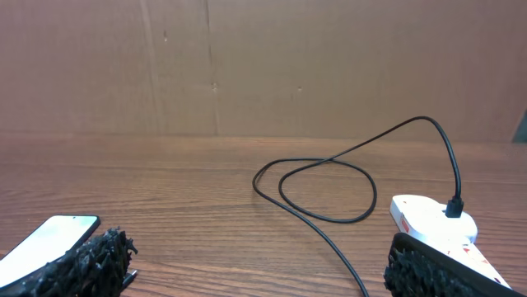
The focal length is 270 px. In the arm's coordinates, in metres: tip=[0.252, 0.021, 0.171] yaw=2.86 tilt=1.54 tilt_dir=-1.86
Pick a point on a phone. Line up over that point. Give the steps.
Phone: at (64, 231)
Where the gripper would land: below the image
Gap right in the image ≈ -0.263 m
Gap up in the image ≈ 0.193 m
Image right, in the arm's axes = (cos(yaw), sin(yaw)) = (cos(2.86), sin(2.86)) = (-0.961, 0.278)
Image up, in the arm's axes = (-sin(yaw), cos(yaw)) = (-0.278, -0.961)
Move = gap right · image right + gap up · image up = -0.263 · (-0.961, 0.278) + 0.193 · (-0.278, -0.961) = (0.199, -0.259) m
Target = tip + move = (0.252, 0.021) + (0.199, -0.259) = (0.451, -0.238) m
Length of the move = √(0.199² + (-0.259)²) = 0.327 m
Lined up before moving (within 0.02 m)? 0.327 ≥ 0.02, so no
